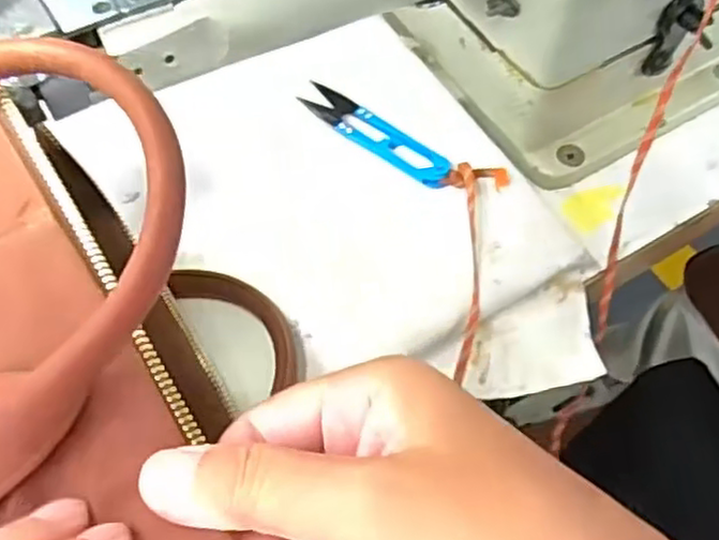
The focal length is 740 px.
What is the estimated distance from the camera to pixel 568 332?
0.38 m

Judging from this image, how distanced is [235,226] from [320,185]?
0.05 metres

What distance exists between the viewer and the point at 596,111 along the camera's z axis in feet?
1.36

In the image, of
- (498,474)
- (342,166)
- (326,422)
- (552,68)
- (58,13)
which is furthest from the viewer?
(342,166)

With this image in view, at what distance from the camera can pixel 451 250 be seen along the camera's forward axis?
0.37 m

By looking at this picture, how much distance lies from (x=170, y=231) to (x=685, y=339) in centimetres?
52.4

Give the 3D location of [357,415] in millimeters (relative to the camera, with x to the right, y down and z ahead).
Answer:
(-1, 41, 208)

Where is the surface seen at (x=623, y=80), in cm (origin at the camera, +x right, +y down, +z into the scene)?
(14.7, -10.5, 41.0)

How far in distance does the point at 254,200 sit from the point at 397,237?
0.257ft

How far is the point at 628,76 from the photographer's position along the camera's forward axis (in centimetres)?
40.8

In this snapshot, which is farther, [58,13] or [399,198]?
[399,198]

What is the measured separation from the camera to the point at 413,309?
359mm

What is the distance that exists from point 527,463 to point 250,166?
259mm

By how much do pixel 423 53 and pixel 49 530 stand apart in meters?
0.35

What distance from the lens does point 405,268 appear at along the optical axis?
1.226 ft

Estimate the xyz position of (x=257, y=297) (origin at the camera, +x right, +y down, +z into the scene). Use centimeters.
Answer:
(-4.6, 1.3, 34.0)

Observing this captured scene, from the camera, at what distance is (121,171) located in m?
0.40

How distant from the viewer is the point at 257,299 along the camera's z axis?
34.0 cm

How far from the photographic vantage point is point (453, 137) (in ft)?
1.62

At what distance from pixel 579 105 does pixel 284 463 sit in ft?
0.96

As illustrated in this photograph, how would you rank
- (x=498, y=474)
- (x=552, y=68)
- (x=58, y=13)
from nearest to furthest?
(x=498, y=474), (x=58, y=13), (x=552, y=68)

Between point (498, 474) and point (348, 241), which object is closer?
point (498, 474)

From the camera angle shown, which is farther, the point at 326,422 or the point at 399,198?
the point at 399,198
